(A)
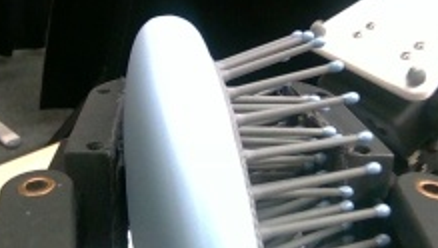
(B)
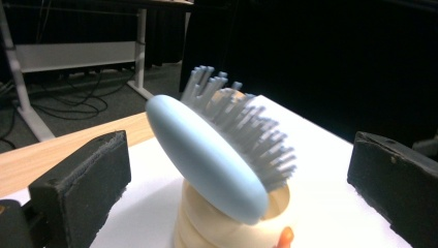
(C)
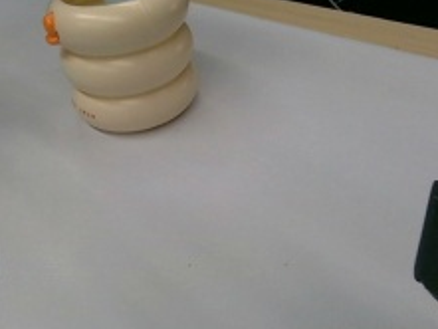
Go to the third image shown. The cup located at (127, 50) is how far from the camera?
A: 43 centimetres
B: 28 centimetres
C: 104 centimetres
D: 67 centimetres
B
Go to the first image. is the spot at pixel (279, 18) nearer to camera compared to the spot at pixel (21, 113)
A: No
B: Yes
B
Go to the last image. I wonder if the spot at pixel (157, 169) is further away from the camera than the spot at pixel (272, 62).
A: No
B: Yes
A
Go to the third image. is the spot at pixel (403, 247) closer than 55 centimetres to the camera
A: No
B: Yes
B
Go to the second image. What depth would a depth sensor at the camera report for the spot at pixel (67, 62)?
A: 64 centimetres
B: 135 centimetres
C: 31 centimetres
B
